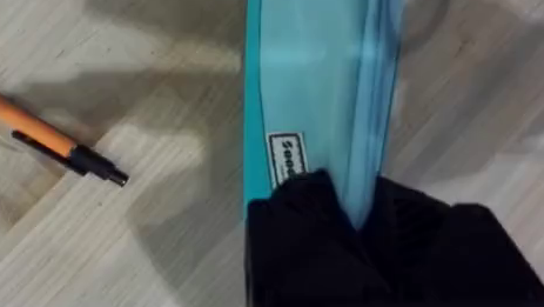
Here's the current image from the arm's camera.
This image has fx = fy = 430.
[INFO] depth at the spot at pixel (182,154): 245 millimeters
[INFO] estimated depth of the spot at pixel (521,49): 299 millimeters
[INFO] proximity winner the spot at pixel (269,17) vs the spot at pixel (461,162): the spot at pixel (269,17)
